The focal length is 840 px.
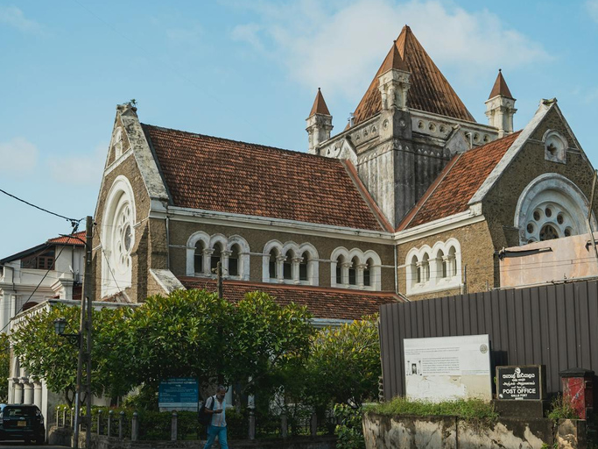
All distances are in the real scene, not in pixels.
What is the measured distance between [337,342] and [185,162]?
12311mm

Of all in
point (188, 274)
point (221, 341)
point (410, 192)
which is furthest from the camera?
point (410, 192)

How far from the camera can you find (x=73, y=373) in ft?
84.6

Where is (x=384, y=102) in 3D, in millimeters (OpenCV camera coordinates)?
(3996, -5689, 38861)

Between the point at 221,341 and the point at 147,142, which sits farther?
the point at 147,142

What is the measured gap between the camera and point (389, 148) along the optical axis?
38.0 m

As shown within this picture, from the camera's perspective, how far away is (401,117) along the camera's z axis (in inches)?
1515

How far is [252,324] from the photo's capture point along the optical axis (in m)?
24.0

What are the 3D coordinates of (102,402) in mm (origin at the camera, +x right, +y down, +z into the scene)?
(-7520, 6769, 31984)

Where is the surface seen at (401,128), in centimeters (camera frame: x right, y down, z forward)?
(471, -440, 3832)

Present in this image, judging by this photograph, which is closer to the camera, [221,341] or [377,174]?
[221,341]

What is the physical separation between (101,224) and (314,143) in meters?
13.8

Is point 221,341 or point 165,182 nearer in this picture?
point 221,341

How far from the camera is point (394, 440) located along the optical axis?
19.8 metres

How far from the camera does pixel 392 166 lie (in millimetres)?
37702

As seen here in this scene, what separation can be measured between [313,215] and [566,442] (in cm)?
2071

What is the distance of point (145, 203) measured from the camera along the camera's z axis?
1265 inches

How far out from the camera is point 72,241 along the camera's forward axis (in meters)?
65.8

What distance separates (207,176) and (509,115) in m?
17.5

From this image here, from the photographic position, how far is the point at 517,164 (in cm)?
3361

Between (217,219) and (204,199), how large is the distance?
1.09 meters

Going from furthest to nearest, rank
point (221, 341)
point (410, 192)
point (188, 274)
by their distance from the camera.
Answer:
point (410, 192), point (188, 274), point (221, 341)

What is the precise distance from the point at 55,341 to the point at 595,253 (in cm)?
1738
